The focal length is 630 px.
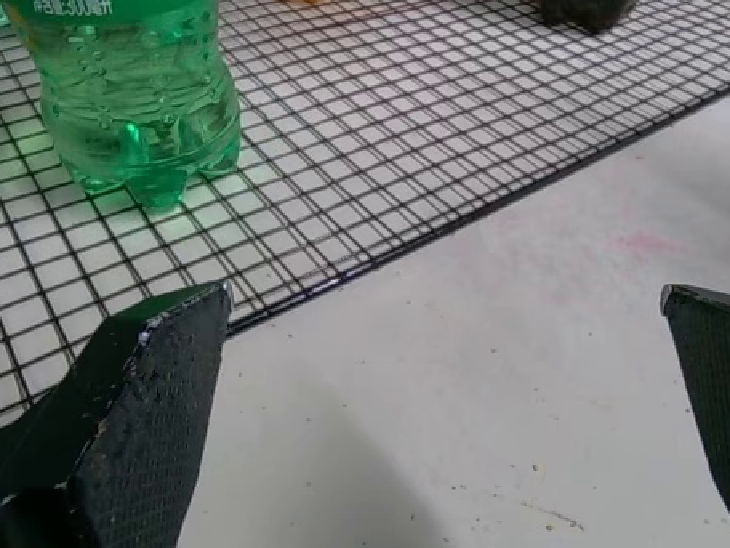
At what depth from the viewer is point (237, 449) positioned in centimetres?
15.1

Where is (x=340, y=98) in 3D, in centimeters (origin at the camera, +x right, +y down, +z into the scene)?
(-1.1, -7.6, 27.1)

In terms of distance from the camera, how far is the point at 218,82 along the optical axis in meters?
0.206

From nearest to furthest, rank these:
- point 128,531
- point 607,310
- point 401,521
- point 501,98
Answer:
point 128,531
point 401,521
point 607,310
point 501,98

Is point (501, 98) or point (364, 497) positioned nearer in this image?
point (364, 497)

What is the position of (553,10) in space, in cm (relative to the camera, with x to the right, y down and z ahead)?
(9.9, -13.8, 32.2)

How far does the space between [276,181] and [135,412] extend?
0.167m

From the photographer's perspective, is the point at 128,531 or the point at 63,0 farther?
the point at 63,0

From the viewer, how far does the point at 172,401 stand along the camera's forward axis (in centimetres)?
8.0

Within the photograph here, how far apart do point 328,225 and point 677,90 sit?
0.189 m

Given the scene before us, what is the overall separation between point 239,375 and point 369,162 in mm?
105

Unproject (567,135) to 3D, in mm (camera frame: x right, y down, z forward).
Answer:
(83, -57, 255)

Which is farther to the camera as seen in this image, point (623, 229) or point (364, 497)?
point (623, 229)

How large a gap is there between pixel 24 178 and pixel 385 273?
134 mm

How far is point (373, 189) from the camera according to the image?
0.226 metres

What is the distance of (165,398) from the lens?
0.256 feet

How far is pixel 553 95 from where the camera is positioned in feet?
0.914

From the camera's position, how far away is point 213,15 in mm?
192

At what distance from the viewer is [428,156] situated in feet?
0.795

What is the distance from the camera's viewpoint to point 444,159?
0.790ft

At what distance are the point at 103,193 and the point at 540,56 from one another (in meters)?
0.212

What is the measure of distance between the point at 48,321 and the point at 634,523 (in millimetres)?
159

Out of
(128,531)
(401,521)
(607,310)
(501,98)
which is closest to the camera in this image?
(128,531)
